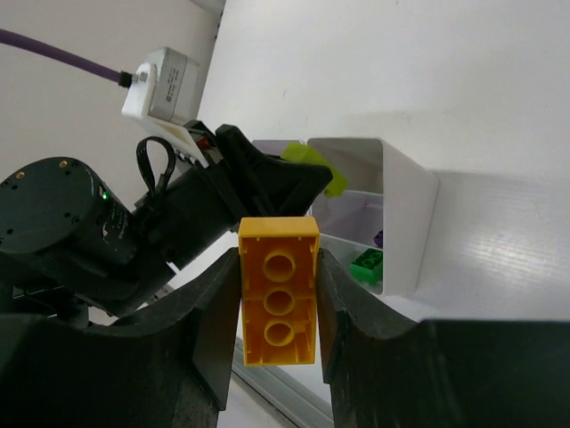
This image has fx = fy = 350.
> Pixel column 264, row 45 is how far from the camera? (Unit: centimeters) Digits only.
69.3
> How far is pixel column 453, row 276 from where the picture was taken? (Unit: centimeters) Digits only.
37.2
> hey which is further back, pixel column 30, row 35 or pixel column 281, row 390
pixel column 30, row 35
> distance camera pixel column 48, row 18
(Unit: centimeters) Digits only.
67.1
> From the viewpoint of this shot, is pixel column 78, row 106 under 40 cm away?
nope
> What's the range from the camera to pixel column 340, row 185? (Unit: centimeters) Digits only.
33.8
